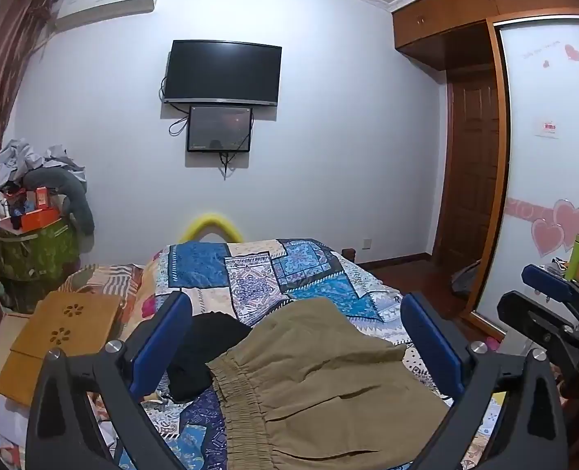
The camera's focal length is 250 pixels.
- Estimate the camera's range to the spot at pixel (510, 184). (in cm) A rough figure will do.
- Depth: 99 centimetres.
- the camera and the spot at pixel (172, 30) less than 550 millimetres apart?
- no
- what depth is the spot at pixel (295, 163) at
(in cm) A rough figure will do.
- Its depth is about 169 centimetres.
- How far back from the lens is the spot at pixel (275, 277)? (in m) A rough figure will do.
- Somewhere near 0.88 metres.
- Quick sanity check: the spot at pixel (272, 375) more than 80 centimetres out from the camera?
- no
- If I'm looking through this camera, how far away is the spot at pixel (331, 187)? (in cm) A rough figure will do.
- About 184 centimetres from the camera.
